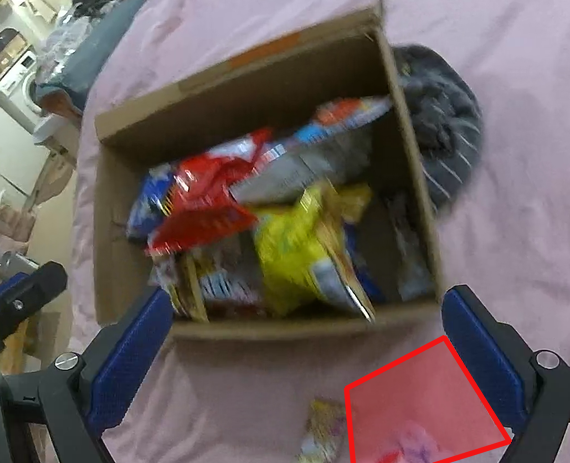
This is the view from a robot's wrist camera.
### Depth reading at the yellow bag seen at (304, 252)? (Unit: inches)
7.8

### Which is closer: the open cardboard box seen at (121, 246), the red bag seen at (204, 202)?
red bag

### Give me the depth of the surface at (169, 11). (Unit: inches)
23.1

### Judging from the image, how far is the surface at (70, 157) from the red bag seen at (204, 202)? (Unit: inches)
39.9

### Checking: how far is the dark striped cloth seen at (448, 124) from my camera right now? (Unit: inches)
10.4

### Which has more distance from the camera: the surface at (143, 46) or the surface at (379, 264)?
surface at (143, 46)

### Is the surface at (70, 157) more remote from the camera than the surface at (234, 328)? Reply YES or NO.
YES

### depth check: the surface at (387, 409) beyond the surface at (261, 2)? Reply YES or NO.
NO

